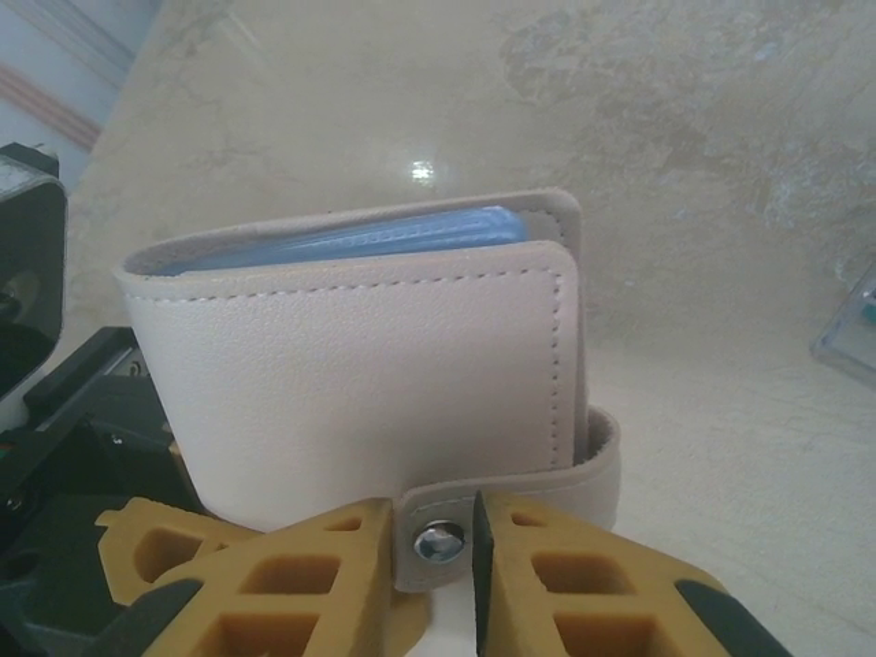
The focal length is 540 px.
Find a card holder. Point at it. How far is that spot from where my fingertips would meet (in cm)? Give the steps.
Where the fingertips would meet: pixel (438, 519), depth ≈ 9.4 cm
Card holder: pixel (320, 386), depth ≈ 8.5 cm
Ahead = object depth - fingertip depth = 8.5 - 9.4 = -0.9 cm
Right of the fingertips ≈ -1.9 cm
Down from the fingertips ≈ -2.4 cm
Distance = √(ahead² + right² + down²) = √((-0.9)² + (-1.9)² + (-2.4)²) = 3.2 cm
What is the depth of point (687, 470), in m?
0.281
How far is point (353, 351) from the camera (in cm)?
8.1
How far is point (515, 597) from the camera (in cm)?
6.1
